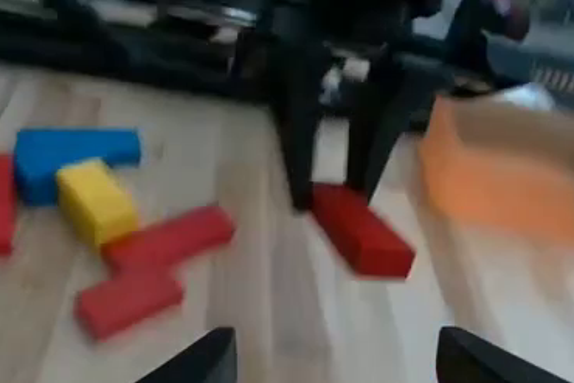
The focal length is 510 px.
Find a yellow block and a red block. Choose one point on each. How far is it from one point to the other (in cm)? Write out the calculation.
Yellow block: pixel (96, 200), depth ≈ 32.7 cm
Red block: pixel (379, 255), depth ≈ 19.8 cm
Difference in the image plane ≈ 16.5 cm
Depth difference = 32.7 - 19.8 = 12.9 cm
Distance = √(difference in the image plane² + depth difference²) = √(16.5² + 12.9²) = 20.9 cm
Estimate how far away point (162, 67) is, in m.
0.471
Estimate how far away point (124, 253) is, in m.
0.322
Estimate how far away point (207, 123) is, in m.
0.469
